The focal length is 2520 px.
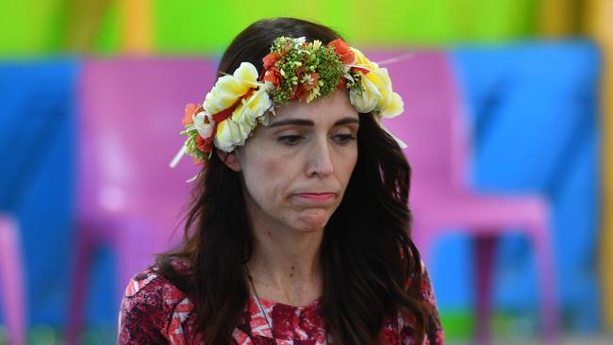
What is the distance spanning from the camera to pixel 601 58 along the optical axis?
36.3 feet

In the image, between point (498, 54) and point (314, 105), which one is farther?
point (498, 54)

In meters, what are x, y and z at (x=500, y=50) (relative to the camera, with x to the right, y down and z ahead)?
(0.84, -0.53, 10.95)

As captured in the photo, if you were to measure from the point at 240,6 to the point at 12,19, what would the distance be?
3.31ft

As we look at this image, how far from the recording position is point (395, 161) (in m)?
4.70

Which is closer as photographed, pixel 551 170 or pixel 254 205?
pixel 254 205

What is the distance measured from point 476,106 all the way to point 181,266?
264 inches

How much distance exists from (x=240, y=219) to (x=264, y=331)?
268 mm

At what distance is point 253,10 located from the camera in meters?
11.2

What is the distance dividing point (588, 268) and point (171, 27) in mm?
2158

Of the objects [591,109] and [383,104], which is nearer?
[383,104]

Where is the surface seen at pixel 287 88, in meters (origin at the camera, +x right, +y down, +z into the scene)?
(-0.03, -0.14, 4.27)

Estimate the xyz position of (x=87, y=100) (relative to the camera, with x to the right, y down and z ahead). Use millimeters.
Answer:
(-875, -288, 10070)

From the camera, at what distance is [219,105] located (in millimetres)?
4430

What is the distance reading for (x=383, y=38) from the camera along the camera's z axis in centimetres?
1147

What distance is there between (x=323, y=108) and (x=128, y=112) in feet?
19.5

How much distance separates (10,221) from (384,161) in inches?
184

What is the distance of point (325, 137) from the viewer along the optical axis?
4.27m

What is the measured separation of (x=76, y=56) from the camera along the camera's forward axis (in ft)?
34.8

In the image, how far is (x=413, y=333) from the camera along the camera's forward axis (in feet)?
15.0

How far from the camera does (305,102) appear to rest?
14.0 ft
